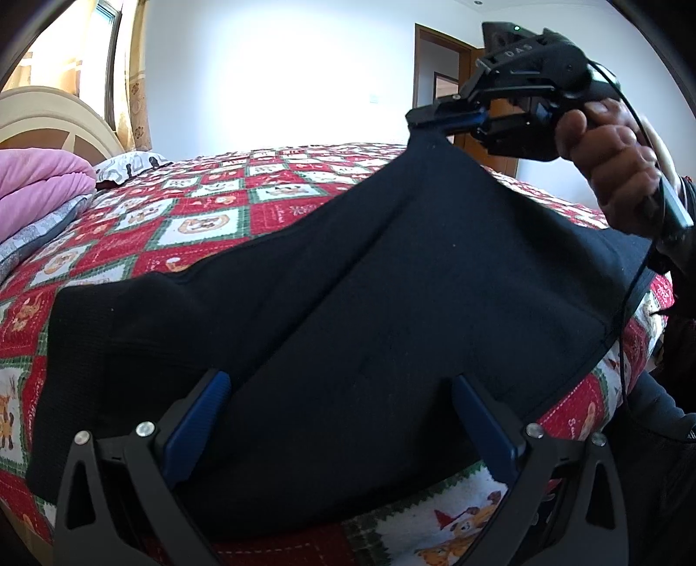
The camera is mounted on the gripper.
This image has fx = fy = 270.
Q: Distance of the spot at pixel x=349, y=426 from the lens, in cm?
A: 9.0 cm
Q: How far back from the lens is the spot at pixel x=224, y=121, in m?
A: 1.733 m
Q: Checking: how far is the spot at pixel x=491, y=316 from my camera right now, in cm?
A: 12.2 cm
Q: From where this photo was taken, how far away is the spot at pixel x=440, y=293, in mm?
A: 123 mm
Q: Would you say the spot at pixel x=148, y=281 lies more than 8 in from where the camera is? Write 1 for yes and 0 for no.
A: 0
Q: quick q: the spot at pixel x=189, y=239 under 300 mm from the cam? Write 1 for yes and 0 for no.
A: 1
